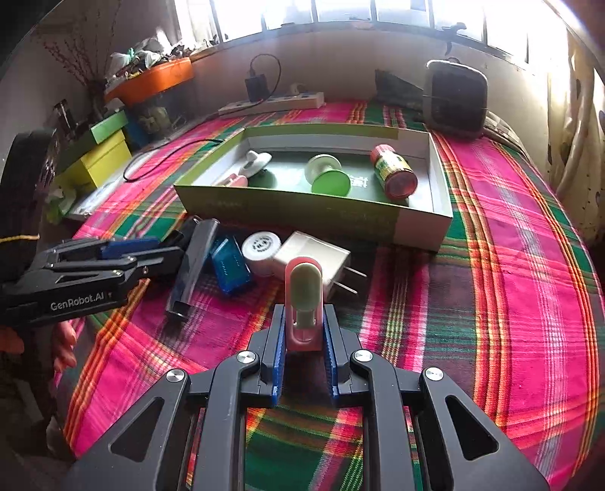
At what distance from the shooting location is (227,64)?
0.466 m

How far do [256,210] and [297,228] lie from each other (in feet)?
0.120

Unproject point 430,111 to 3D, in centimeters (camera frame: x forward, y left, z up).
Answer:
(29.2, -21.6, 24.0)

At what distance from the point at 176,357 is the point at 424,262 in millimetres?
180

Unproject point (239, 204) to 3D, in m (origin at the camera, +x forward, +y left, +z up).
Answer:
(0.186, 0.051, 0.041)

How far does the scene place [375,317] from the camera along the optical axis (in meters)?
0.129

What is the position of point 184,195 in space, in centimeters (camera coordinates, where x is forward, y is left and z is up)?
(20.3, 11.5, 5.7)

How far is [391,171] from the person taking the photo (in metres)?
0.171

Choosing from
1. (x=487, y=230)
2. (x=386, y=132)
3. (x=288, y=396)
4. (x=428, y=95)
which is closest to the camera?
(x=288, y=396)

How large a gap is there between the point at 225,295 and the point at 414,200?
17.6 cm

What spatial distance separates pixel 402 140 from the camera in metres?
0.225

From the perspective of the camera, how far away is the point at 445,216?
0.127 meters

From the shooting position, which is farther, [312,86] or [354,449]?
[312,86]

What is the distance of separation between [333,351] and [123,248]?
7.26 inches

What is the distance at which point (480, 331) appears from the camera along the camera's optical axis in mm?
108

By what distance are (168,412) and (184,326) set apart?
10.1 cm

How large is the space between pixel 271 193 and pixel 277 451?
165 mm

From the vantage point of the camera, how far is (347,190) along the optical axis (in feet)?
0.613

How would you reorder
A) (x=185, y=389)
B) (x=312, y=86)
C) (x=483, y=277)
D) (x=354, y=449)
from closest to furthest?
(x=185, y=389), (x=354, y=449), (x=483, y=277), (x=312, y=86)

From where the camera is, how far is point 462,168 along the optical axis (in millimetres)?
226

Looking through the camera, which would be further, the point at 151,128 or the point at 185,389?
the point at 151,128

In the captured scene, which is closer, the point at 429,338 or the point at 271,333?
the point at 271,333

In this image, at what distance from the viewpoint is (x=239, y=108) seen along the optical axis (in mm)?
462
